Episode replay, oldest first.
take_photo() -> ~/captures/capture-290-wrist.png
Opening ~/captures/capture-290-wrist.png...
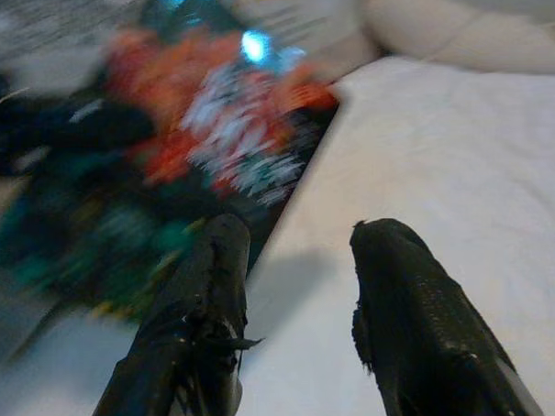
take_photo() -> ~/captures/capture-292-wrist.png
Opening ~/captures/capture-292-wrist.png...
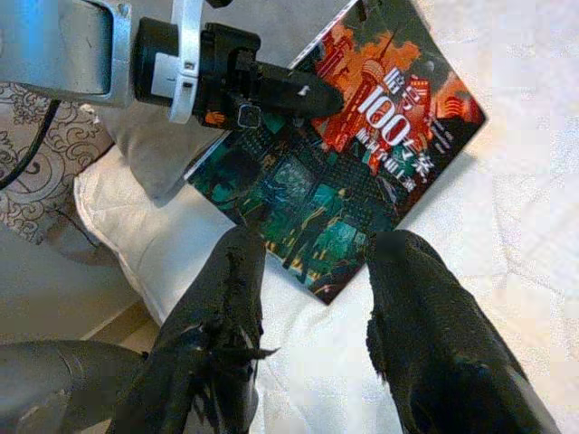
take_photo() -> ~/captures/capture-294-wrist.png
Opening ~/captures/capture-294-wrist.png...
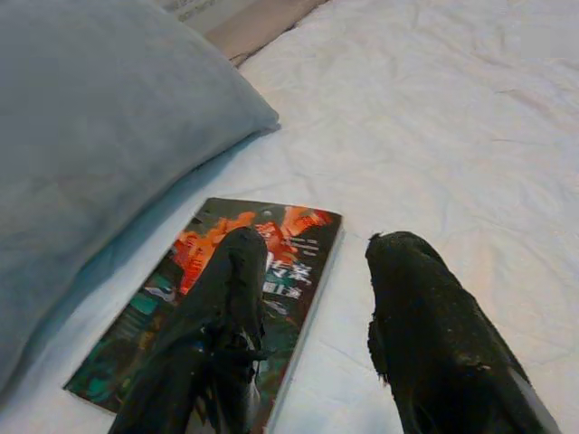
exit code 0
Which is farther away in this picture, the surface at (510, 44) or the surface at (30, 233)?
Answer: surface at (510, 44)
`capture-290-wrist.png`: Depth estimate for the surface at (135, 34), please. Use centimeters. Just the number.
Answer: 21.8
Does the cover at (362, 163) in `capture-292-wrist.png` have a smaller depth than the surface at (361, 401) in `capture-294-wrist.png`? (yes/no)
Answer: No.
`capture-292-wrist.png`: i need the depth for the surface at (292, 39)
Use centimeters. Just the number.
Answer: 36.5
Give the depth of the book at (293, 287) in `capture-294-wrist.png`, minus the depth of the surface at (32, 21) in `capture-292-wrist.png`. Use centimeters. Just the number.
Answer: 11.1
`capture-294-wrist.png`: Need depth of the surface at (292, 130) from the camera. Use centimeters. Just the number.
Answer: 45.4
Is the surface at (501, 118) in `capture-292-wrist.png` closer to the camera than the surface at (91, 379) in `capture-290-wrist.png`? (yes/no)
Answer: No.
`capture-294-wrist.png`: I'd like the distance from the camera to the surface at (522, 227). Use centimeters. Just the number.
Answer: 29.9
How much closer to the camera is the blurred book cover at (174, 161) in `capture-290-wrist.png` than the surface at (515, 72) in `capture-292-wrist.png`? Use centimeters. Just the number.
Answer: 14.8
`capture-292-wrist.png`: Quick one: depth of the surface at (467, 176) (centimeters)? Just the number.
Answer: 30.4
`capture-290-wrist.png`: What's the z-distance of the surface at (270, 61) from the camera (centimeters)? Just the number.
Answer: 24.6
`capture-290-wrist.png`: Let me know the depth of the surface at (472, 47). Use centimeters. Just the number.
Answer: 86.9
